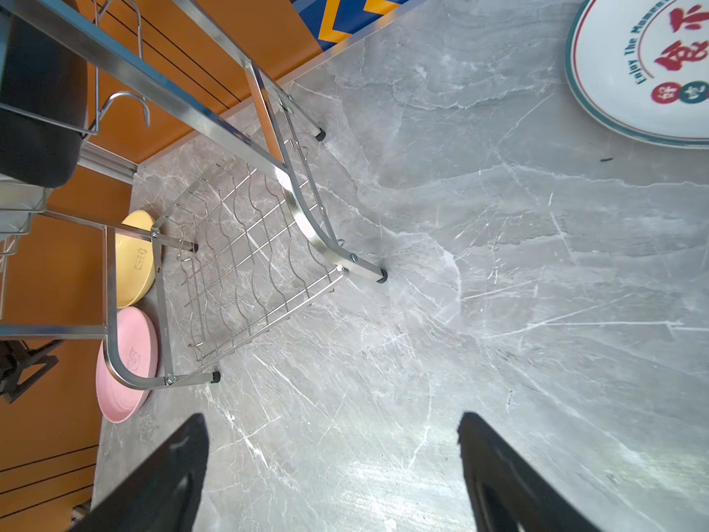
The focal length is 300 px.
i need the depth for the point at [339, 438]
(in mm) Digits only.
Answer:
355
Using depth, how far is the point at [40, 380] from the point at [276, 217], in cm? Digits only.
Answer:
60.5
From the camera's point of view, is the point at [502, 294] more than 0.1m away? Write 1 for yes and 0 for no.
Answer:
1
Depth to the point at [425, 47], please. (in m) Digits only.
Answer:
0.391
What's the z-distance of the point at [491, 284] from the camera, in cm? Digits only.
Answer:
31.0
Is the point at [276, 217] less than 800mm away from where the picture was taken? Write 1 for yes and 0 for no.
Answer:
1
